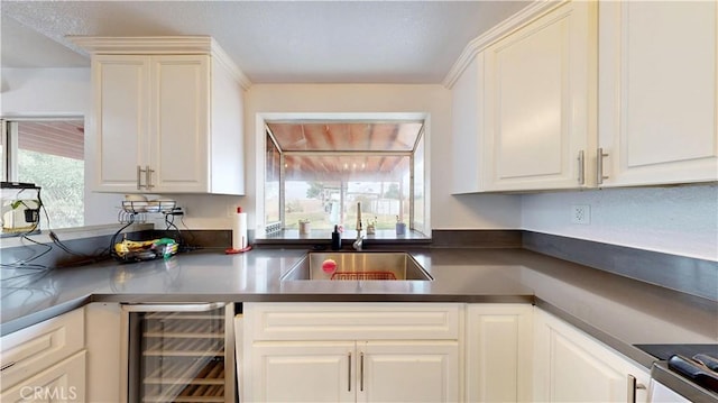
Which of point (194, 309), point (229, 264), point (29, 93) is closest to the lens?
point (194, 309)

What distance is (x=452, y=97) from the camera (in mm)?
1801

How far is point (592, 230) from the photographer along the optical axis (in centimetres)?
131

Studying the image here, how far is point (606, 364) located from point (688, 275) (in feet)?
1.88

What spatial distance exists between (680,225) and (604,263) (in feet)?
1.23

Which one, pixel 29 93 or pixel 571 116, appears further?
pixel 29 93

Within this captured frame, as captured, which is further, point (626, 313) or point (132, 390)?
point (132, 390)

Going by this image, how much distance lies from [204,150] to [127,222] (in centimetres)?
91

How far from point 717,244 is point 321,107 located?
1.98 m

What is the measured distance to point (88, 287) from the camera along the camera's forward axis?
3.33ft

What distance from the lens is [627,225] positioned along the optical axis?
113cm

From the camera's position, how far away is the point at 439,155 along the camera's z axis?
185cm

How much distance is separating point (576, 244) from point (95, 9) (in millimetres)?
2714

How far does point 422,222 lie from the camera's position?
205 centimetres

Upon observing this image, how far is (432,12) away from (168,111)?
1499 mm

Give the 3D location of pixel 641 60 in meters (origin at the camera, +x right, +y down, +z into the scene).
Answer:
(0.95, -0.47, 0.84)

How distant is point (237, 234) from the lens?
1724mm

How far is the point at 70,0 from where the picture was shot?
1.13m

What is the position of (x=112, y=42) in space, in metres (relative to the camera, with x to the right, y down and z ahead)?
(-1.36, -0.88, 1.39)

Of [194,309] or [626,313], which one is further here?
[194,309]

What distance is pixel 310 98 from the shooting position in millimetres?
1860

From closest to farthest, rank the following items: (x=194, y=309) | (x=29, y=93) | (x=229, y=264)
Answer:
(x=194, y=309) < (x=229, y=264) < (x=29, y=93)

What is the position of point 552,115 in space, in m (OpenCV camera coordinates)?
(0.87, -0.39, 1.13)
